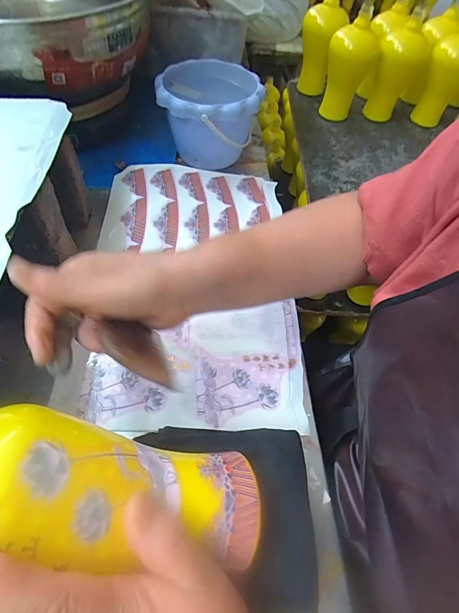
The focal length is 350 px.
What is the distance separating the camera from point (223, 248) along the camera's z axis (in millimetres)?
272

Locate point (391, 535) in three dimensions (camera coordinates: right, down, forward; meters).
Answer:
(0.100, 0.140, 0.217)

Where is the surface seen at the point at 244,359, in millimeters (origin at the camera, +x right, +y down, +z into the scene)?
(16, 57, 383)

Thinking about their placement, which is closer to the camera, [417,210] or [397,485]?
[397,485]

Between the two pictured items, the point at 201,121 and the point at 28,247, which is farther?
the point at 201,121

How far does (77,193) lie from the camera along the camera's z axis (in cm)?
45.1

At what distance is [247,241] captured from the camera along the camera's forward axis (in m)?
0.28

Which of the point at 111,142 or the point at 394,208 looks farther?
the point at 111,142

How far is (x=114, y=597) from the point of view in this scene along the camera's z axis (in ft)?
0.52

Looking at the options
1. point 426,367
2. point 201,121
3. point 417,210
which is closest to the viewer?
point 426,367

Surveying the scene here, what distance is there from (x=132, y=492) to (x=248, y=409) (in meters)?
0.19

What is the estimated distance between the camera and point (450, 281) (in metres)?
0.23

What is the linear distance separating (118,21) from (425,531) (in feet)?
1.94

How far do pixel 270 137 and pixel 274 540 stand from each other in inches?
57.93

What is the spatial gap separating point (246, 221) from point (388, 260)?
25.4cm

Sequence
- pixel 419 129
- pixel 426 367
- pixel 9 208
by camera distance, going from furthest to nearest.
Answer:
1. pixel 419 129
2. pixel 9 208
3. pixel 426 367

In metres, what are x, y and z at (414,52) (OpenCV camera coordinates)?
(0.394, -0.540, 0.756)

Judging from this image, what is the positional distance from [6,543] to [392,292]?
291 millimetres

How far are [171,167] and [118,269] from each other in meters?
0.36

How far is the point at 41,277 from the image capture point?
0.764ft

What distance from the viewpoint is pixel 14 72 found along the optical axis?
0.41 m

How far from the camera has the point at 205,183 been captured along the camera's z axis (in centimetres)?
54.5

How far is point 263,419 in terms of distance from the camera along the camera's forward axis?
13.84 inches
